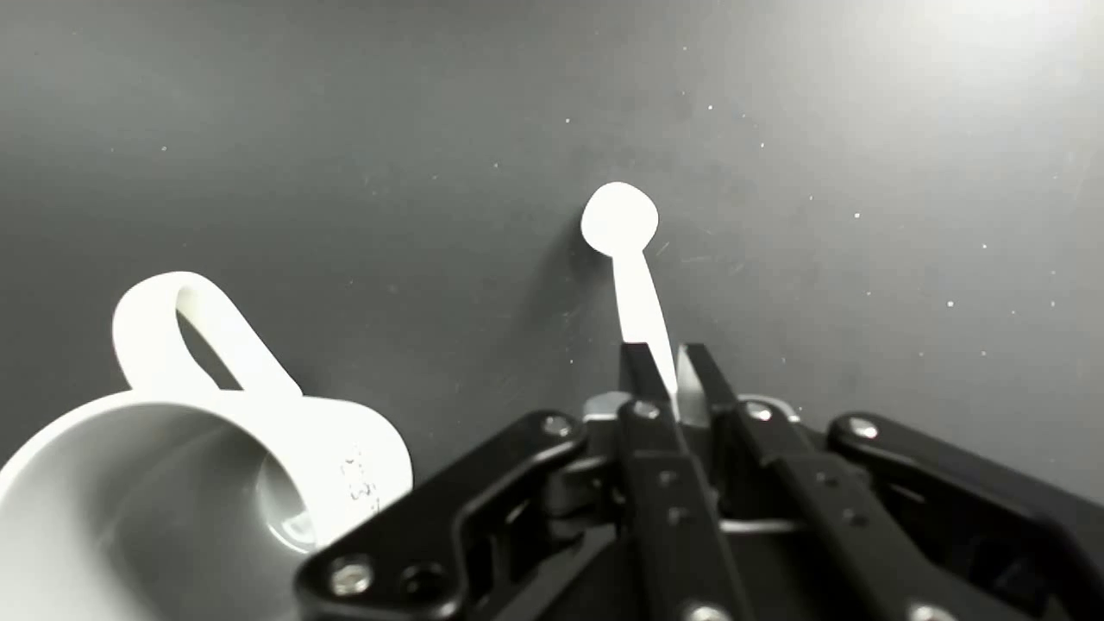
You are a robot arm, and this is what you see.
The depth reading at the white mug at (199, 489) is 23.2 cm.
